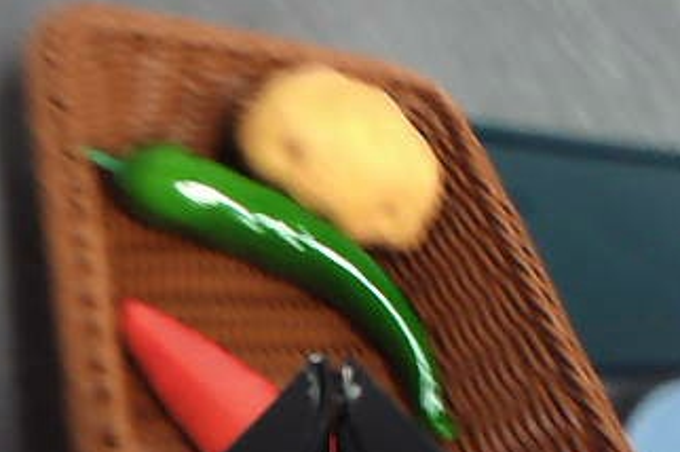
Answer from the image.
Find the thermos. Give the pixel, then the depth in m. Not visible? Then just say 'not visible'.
not visible
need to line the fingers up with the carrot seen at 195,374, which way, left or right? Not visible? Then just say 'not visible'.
left
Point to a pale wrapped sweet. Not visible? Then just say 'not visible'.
not visible
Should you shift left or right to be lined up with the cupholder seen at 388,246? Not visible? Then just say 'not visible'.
not visible
